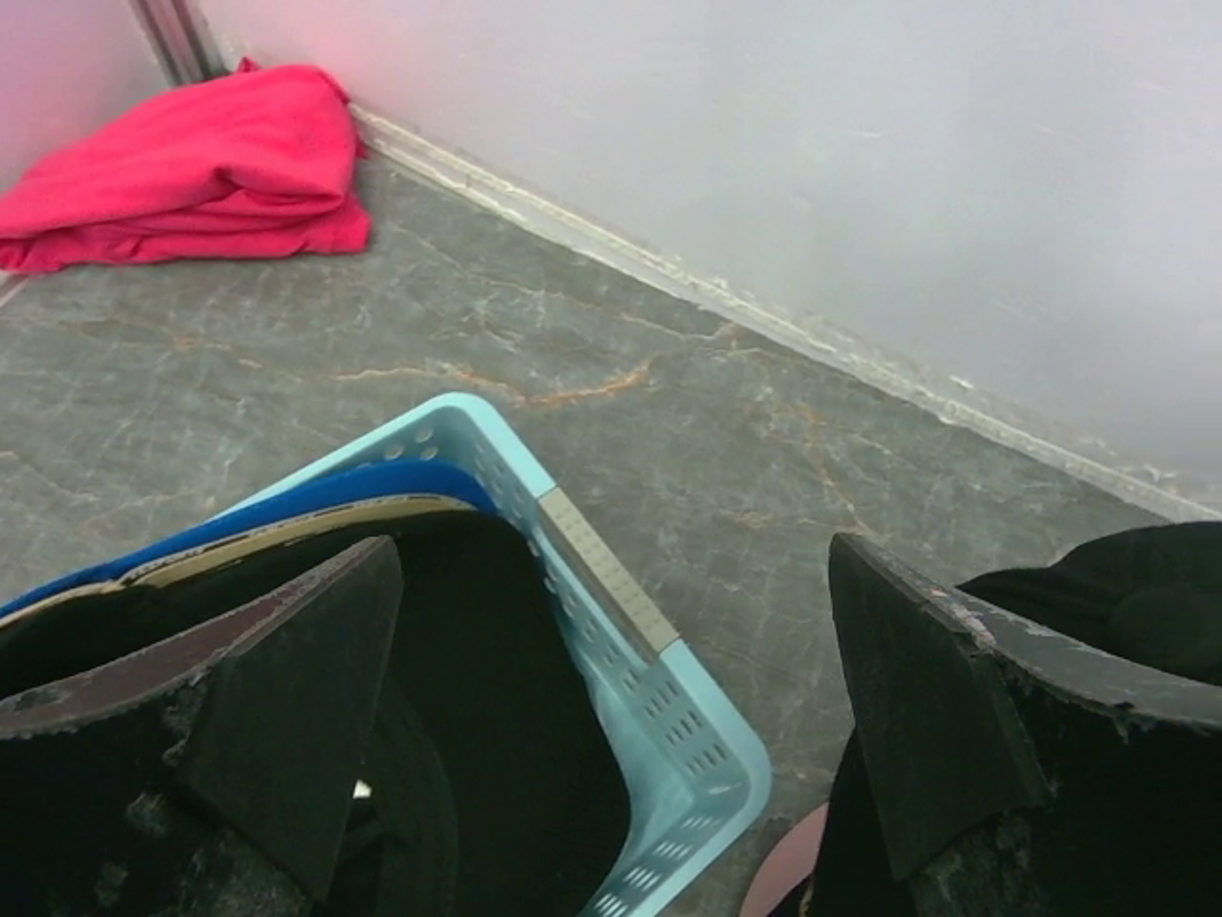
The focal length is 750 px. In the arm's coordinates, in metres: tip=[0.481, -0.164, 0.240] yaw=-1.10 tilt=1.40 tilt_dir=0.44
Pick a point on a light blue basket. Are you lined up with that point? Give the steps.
Light blue basket: pixel (694, 763)
Where the gripper would land if lowered vertically: (554, 728)
Error right in the picture ≈ 0.059 m
Error up in the picture ≈ -0.014 m
Picture right, in the arm's axes = (cos(yaw), sin(yaw)) = (cos(-1.10), sin(-1.10)) = (0.454, -0.891)
Picture up, in the arm's axes = (-sin(yaw), cos(yaw)) = (0.891, 0.454)
Move = error right * picture right + error up * picture up = 0.059 * (0.454, -0.891) + (-0.014) * (0.891, 0.454) = (0.014, -0.059) m
Goal = tip + move = (0.481, -0.164) + (0.014, -0.059) = (0.495, -0.223) m
Length of the move = sqrt(0.014^2 + (-0.059)^2) = 0.061 m
Lined up (within 0.02 m)? 0.061 >= 0.02, so no
